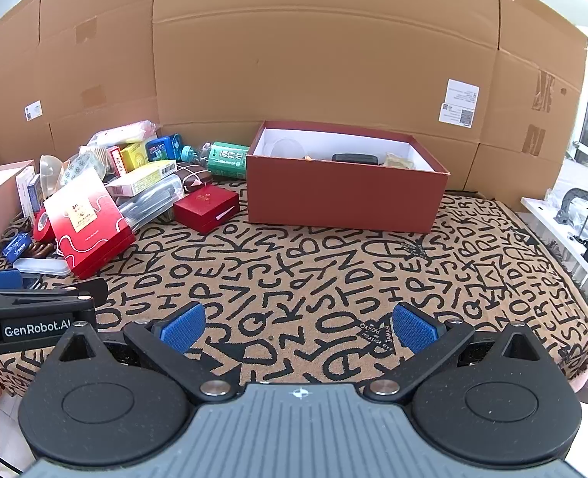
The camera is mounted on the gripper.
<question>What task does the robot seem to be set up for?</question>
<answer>It seems to be set up to sort items from a cluttered pile into an open box.</answer>
<question>Estimate how far the point at <284, 19> lies from the lettered cloth at <331, 270> in the physical scene. Give it in centimetres.</question>
<answer>42.1 cm</answer>
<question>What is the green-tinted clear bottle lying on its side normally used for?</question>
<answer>It is normally used for holding a drink or other liquid.</answer>
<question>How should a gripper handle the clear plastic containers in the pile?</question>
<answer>Grip gently to avoid crushing them.</answer>
